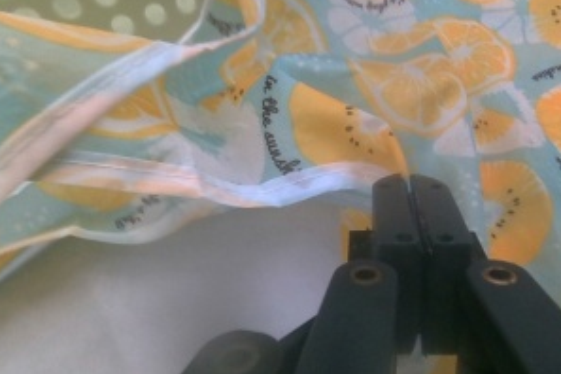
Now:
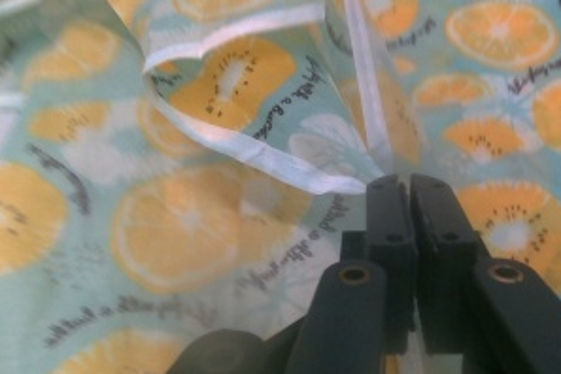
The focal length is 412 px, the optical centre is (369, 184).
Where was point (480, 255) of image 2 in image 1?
on the gripper
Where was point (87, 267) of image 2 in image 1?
out of view
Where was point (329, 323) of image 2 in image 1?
on the gripper
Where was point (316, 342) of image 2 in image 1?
on the gripper
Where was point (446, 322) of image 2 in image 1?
on the gripper
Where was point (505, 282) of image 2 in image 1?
on the gripper
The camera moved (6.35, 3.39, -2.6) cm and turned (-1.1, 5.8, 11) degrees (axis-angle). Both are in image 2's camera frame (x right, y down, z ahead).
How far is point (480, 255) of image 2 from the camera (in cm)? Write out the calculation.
Same point in image 1: it moves with the camera, so can't triangulate
Depth by eye ~ 7.9 cm
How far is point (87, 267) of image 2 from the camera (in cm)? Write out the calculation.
Same point in image 1: out of view, so can't triangulate
Depth by eye ~ 14.1 cm
